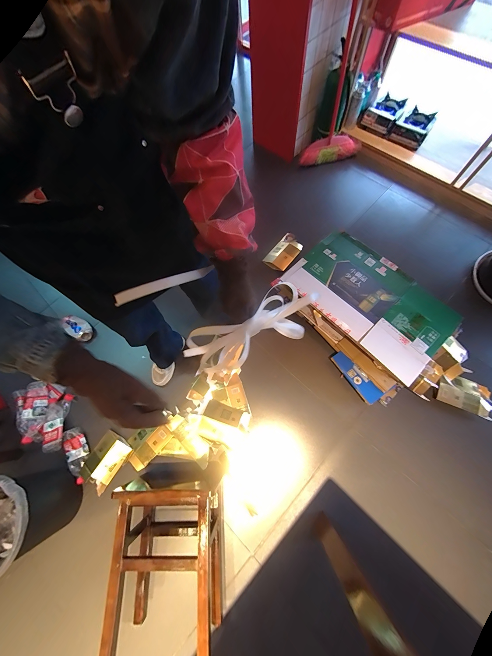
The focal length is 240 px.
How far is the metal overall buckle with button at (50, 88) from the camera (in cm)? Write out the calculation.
Edge pixels: (49, 66), (74, 128)
Real size ≈ 5.1 cm
Size in the image = sqrt((74 - 49)^2 + (128 - 66)^2) = 67 px
Depth = focal length * real size / size in the image = 240 * 5.1 / 67 = 18.3 cm
